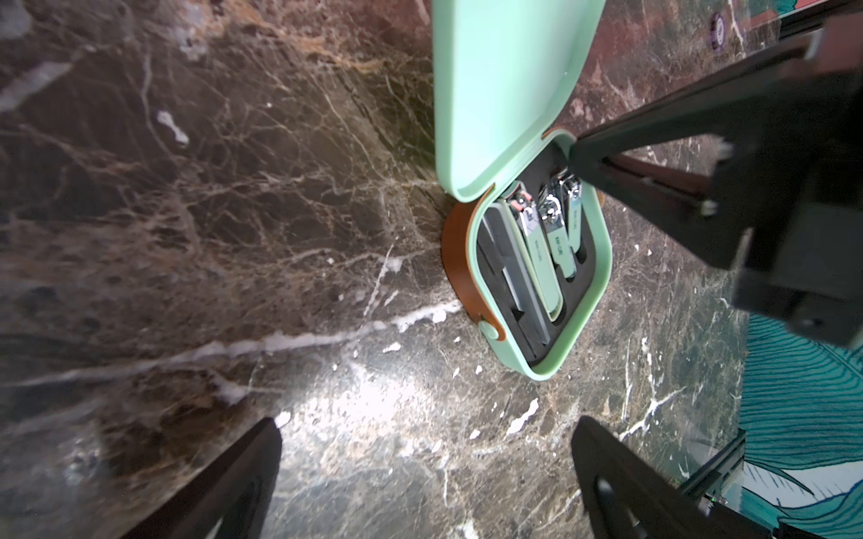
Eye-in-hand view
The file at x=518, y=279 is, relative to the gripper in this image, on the right.
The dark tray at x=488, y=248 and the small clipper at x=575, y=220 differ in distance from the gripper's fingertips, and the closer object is the dark tray.
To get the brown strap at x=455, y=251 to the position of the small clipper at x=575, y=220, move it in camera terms 7.4 cm right, 1.8 cm up and 4.1 cm forward.
